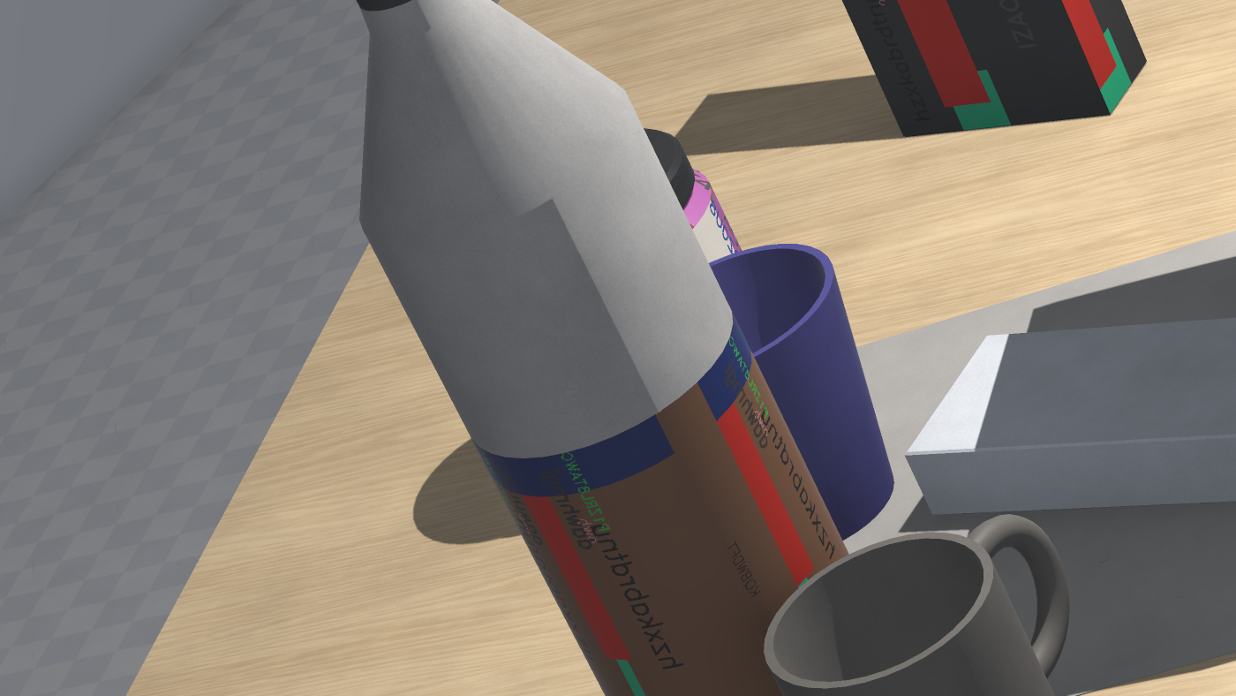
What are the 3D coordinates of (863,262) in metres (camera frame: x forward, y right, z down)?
(1.732, 0.092, -0.032)

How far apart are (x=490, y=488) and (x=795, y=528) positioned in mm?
321

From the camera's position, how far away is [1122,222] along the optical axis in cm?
167.5

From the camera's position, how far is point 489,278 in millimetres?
1336

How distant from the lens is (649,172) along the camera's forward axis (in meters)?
1.355

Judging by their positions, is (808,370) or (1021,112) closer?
(808,370)

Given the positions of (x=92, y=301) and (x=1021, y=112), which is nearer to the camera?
(x=1021, y=112)

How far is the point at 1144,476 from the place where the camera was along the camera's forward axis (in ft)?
4.918

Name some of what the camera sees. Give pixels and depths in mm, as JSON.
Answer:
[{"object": "mug", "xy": [919, 608], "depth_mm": 1405}]

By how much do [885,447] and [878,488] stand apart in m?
0.040

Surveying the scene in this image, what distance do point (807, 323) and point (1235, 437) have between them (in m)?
0.151

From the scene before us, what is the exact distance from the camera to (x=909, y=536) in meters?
1.393

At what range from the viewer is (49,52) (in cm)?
430.0

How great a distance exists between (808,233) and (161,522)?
1896 millimetres

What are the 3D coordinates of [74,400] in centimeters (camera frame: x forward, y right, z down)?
(386.4, -45.5, 4.4)

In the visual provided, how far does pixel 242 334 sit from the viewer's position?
3835 millimetres

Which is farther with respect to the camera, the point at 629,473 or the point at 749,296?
the point at 749,296

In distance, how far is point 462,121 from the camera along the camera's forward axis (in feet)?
4.355
